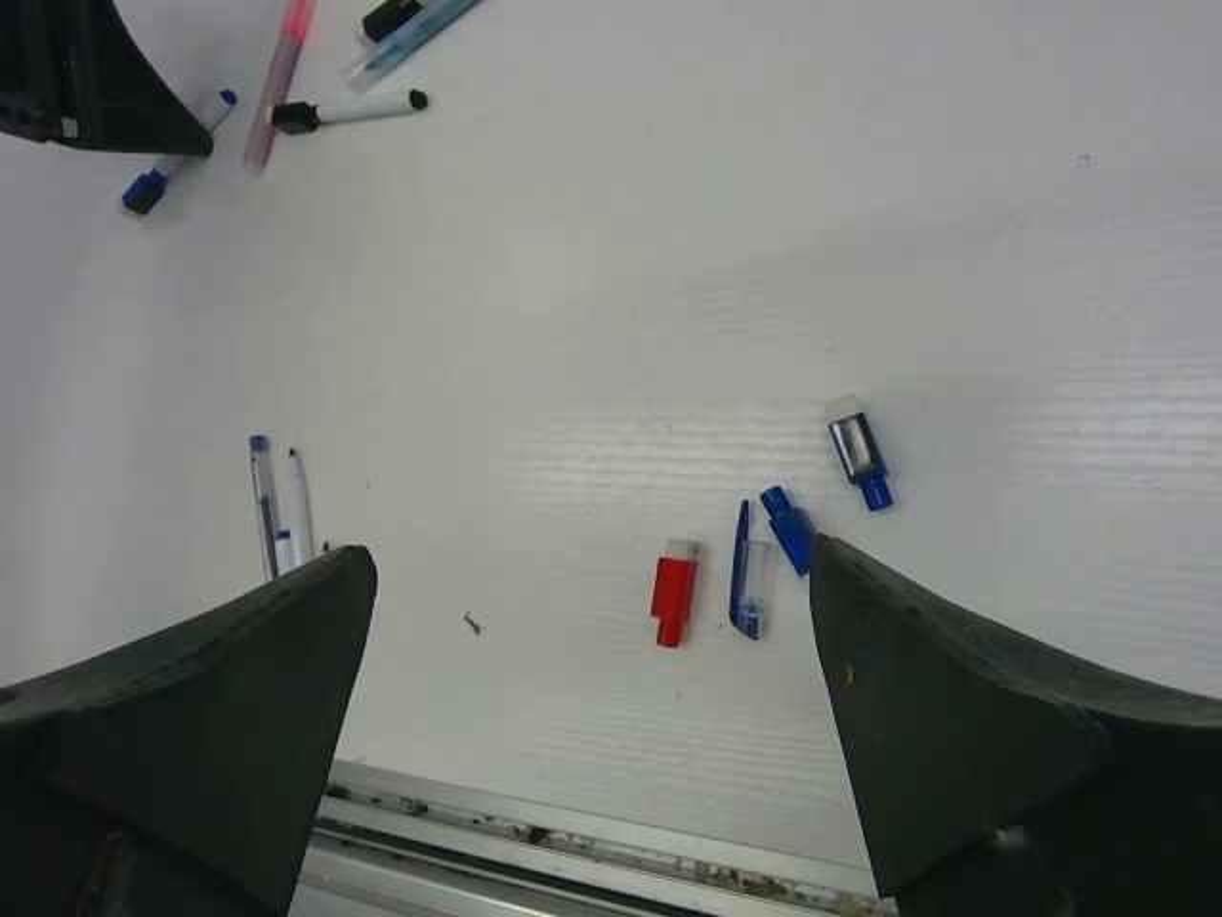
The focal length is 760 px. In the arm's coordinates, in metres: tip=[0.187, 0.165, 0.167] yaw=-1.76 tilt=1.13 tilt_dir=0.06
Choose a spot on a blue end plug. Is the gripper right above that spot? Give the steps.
Blue end plug: pixel (795, 533)
Spot straight below the gripper: (786, 582)
Offset right in the image ≈ 0.007 m
Offset up in the image ≈ 0.017 m
Image right, in the arm's axes = (cos(yaw), sin(yaw)) = (cos(-1.76), sin(-1.76)) = (-0.188, -0.982)
Image up, in the arm's axes = (-sin(yaw), cos(yaw)) = (0.982, -0.188)
Move = offset right × image right + offset up × image up = 0.007 × (-0.188, -0.982) + 0.017 × (0.982, -0.188) = (0.015, -0.010) m
New position = tip + move = (0.187, 0.165) + (0.015, -0.010) = (0.202, 0.155) m
Distance to move = √(0.015² + (-0.010)²) = 0.018 m
Lined up (within 0.02 m)? 0.018 < 0.02, so yes
